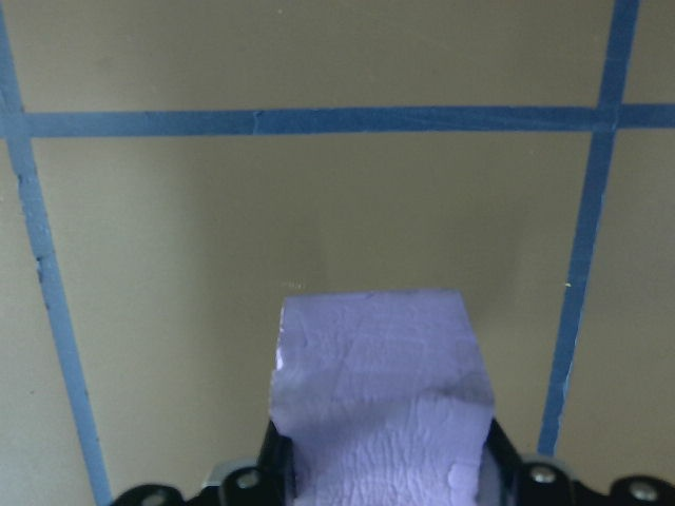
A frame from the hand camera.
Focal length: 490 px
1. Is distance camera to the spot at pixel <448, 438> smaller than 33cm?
Yep
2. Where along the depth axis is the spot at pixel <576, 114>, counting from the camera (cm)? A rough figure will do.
20
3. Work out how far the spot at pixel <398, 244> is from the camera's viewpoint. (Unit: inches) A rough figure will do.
9
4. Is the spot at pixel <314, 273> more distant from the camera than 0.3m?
Nope
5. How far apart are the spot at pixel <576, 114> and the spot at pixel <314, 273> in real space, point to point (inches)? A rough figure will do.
5
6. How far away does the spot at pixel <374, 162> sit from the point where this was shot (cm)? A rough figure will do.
20
